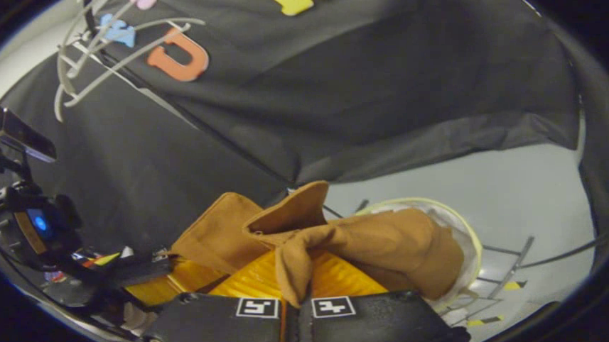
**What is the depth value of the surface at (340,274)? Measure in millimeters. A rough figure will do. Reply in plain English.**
100 millimetres.

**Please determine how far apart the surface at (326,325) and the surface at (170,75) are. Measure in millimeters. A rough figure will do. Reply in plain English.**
I'd say 1195 millimetres.

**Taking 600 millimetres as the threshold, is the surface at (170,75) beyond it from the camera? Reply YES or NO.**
YES

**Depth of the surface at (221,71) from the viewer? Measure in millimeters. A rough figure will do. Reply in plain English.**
814 millimetres.

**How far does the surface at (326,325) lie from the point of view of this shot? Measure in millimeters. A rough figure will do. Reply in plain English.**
About 55 millimetres.

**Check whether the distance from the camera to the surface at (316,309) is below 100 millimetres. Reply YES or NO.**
YES

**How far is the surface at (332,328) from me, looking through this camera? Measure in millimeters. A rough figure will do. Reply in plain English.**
Approximately 53 millimetres.

